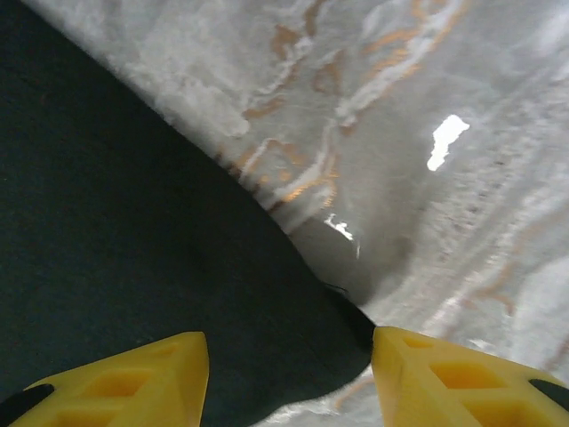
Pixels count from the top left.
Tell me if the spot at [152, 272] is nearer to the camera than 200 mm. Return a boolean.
true
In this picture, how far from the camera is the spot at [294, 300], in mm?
About 103 mm.
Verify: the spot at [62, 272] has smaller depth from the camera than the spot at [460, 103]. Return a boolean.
false
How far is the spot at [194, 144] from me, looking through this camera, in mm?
It's 87 mm away.
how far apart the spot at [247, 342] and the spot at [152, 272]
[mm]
approx 38 mm
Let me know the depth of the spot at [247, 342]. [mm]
Roughly 112 mm.
